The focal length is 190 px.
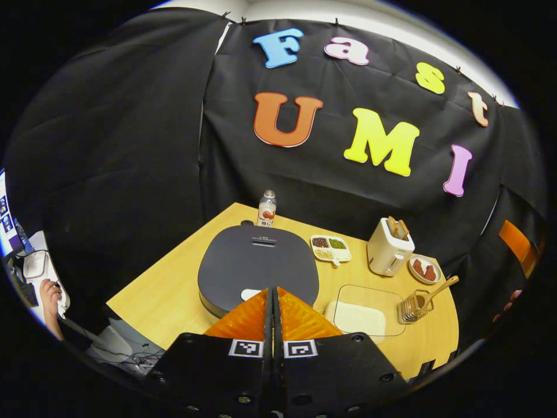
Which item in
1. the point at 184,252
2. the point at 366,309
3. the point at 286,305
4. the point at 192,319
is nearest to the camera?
the point at 286,305

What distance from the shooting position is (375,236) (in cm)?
62.1

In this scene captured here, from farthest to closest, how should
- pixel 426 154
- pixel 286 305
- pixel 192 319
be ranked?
pixel 426 154
pixel 192 319
pixel 286 305

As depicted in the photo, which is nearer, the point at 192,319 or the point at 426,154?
the point at 192,319

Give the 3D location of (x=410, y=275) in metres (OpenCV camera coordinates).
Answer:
(0.513, 0.292, 0.541)

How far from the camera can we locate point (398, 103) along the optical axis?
55.6 centimetres

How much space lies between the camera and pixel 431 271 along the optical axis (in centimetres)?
52.6

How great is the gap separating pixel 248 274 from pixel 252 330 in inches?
8.00

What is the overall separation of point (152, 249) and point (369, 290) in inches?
40.08

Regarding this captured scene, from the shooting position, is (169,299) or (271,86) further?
(271,86)

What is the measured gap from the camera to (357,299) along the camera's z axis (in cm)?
43.3

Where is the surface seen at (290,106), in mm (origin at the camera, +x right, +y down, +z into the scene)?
(51, -513, 700)

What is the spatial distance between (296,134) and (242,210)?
462mm

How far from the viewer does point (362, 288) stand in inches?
18.81

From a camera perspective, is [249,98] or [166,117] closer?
[166,117]

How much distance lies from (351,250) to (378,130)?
1.924ft

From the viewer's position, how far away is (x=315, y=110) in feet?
2.237

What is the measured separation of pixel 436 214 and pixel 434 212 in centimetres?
1.2

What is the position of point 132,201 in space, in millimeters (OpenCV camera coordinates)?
(-655, -39, 640)

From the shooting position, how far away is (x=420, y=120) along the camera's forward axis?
554 mm

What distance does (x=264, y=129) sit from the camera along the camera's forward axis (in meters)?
0.767

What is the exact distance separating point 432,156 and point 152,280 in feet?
3.891

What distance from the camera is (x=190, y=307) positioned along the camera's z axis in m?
0.348
